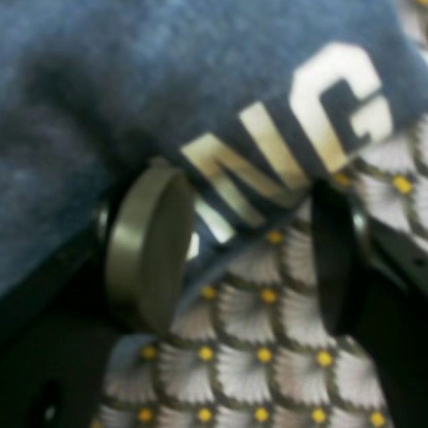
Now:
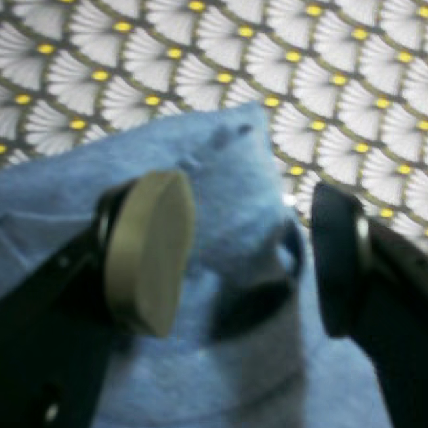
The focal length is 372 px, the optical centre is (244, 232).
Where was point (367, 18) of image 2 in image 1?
out of view
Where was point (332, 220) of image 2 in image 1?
on the gripper
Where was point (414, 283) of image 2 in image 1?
on the gripper
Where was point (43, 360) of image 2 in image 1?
on the gripper
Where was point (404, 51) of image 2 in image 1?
out of view
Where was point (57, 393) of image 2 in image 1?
on the gripper
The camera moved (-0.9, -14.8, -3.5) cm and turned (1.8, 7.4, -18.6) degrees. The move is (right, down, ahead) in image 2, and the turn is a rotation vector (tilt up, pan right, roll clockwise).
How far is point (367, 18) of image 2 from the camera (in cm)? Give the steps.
Same point in image 1: out of view, so can't triangulate
Estimated depth ≈ 19.4 cm
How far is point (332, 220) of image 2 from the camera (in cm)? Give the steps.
Same point in image 1: it moves with the camera, so can't triangulate
Estimated depth ≈ 9.8 cm
